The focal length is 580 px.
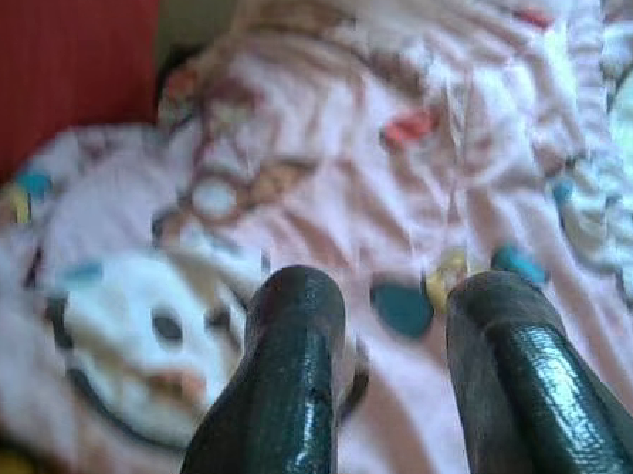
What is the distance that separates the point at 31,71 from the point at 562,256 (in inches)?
18.00

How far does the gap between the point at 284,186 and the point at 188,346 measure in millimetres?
242

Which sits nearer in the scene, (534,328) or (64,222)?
(534,328)

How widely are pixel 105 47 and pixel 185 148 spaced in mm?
130

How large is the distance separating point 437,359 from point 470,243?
112 millimetres

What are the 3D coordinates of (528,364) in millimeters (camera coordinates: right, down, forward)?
(25, 15, 65)

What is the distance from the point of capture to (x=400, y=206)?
490 mm

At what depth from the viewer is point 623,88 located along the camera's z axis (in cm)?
71.4

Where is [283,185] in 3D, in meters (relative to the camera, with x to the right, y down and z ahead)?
(-0.030, -0.048, 0.538)

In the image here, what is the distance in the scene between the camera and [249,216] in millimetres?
498

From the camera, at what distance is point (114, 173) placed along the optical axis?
55.4 centimetres

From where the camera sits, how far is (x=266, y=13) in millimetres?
910

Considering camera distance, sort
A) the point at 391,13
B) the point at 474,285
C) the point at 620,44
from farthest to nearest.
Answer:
the point at 391,13 → the point at 620,44 → the point at 474,285

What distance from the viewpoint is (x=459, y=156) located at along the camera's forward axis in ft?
1.715

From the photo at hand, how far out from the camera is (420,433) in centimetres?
32.9

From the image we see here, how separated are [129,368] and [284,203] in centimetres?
23.2

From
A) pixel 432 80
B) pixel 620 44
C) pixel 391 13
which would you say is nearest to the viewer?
pixel 432 80

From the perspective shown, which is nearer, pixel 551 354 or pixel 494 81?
pixel 551 354

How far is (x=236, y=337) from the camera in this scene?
1.094 ft

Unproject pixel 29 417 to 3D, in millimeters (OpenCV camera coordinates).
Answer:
(-140, 88, 281)

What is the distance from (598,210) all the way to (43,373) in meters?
0.446

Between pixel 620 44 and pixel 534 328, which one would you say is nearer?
pixel 534 328

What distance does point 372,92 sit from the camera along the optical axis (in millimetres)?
669
